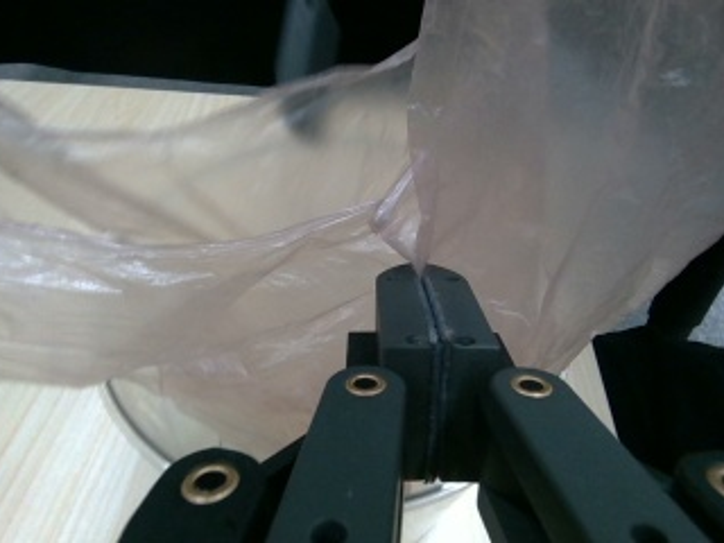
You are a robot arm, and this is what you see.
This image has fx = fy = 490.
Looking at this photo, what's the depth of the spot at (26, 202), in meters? 0.361 m, roughly.
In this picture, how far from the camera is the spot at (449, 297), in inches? Somewhere near 4.2 in.
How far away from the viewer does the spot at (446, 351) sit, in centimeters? Looks like 8.4 cm.
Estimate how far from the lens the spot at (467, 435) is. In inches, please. Depth: 3.3 in.
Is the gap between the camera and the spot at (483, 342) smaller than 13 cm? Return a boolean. true
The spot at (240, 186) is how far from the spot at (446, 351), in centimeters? Estimated: 32.2 cm.
